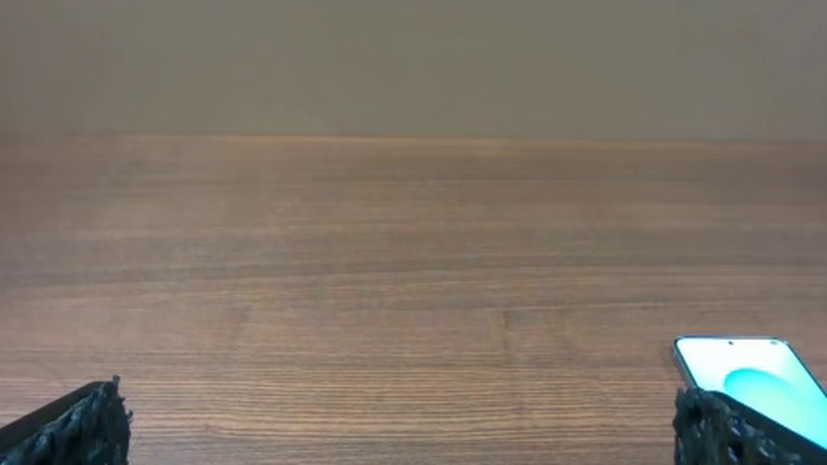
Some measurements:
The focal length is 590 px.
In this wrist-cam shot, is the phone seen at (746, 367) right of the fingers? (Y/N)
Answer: Y.
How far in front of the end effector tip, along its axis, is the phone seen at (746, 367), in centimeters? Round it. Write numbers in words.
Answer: Nineteen centimetres.
